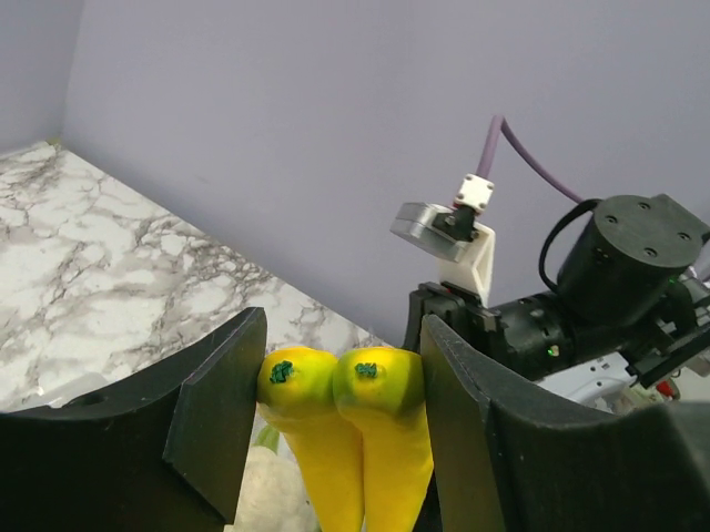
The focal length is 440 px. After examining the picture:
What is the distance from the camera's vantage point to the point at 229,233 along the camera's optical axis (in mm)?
813

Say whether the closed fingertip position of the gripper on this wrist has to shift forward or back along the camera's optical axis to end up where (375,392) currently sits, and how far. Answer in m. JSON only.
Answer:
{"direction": "back", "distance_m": 0.033}

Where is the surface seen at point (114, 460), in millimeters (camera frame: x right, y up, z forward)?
(-33, -26, 58)

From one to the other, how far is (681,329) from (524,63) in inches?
17.28

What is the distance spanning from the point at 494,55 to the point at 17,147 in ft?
2.447

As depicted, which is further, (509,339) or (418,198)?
(418,198)

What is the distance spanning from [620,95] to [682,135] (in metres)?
0.107

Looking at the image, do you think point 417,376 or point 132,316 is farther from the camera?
point 132,316

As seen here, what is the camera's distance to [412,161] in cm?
69.0

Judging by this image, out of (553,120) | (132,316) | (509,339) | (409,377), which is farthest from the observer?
(553,120)

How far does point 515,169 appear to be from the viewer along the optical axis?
26.20 inches

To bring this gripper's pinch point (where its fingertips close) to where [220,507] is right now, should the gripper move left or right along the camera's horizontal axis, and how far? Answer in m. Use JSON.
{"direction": "left", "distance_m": 0.026}

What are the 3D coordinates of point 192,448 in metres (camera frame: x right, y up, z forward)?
(-0.032, -0.035, 0.084)

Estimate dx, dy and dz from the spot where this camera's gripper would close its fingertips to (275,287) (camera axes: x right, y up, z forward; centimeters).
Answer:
(-13.9, -1.0, 62.2)

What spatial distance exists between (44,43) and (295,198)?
0.429m

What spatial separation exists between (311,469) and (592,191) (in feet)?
2.211

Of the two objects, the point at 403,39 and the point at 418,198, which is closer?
the point at 403,39

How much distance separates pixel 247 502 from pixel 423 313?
238mm

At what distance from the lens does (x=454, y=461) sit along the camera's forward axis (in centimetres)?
9.3

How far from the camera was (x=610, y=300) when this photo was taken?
0.820 ft

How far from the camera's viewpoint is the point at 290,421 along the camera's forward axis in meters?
0.127

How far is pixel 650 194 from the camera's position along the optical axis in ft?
2.129

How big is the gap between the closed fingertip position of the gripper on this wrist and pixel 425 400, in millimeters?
39

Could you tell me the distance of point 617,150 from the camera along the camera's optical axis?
0.627m

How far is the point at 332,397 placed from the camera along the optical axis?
12.5 cm

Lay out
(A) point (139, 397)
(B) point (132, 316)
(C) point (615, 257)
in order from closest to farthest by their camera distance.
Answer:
1. (A) point (139, 397)
2. (C) point (615, 257)
3. (B) point (132, 316)

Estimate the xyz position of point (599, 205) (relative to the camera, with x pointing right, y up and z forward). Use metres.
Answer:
(0.140, 0.038, 0.249)
